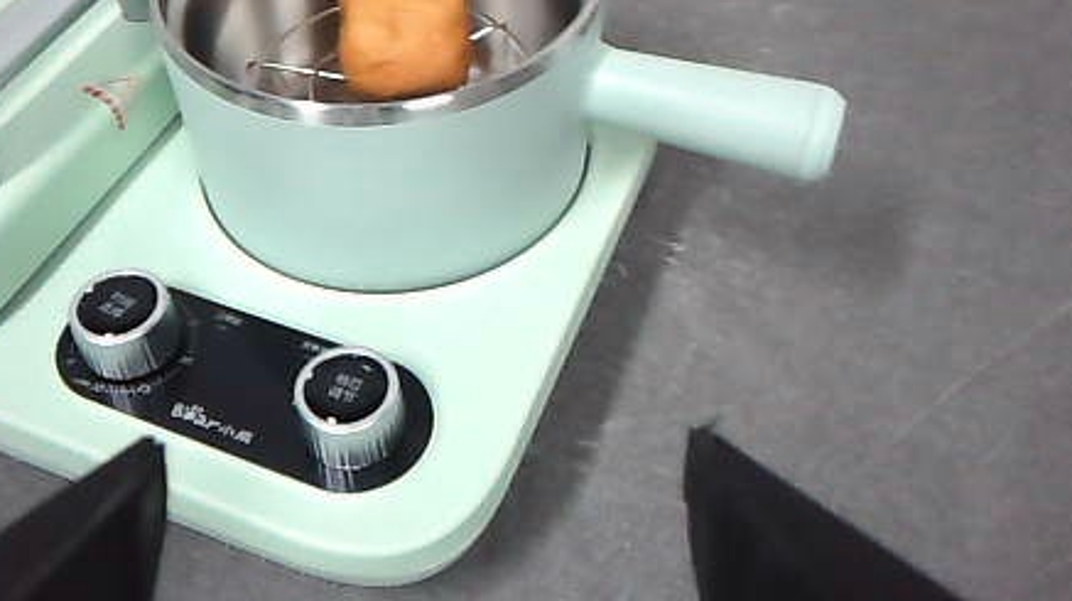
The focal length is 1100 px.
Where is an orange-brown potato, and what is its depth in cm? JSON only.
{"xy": [405, 47], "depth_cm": 37.0}
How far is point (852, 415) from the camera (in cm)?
40.8
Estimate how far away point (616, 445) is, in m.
0.405
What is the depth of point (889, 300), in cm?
44.3
